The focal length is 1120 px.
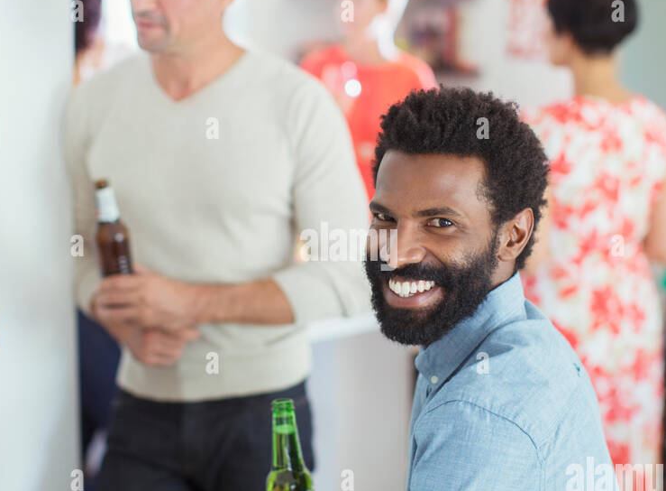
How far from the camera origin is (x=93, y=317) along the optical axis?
1726 millimetres

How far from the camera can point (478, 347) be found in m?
1.06

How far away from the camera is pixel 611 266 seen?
2.11m

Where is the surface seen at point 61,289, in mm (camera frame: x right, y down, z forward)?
(-433, 70, 1796)

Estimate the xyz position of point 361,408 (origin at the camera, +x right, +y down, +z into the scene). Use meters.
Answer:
(0.07, 0.37, 2.53)

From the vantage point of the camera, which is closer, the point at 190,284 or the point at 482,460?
the point at 482,460

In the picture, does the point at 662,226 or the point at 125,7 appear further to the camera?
the point at 125,7

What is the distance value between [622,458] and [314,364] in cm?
67

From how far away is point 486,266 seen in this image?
1.08 meters

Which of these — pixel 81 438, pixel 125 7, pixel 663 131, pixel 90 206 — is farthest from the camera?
pixel 125 7

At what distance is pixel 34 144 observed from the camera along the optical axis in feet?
5.71

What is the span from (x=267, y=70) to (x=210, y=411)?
0.52 metres

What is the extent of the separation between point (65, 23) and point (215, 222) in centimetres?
40

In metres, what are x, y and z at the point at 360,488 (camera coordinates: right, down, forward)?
(0.06, 0.53, 2.45)

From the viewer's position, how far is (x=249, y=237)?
1.67m

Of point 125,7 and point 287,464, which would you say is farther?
point 125,7

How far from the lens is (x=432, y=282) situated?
107 centimetres

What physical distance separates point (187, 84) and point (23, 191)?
301 millimetres

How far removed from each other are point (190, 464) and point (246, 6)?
3.19m

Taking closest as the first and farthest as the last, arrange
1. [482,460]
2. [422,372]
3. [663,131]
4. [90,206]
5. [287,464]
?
1. [482,460]
2. [422,372]
3. [287,464]
4. [90,206]
5. [663,131]

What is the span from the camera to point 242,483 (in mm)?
1661

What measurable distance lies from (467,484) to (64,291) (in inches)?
39.8

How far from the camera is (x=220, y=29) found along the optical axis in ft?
5.54
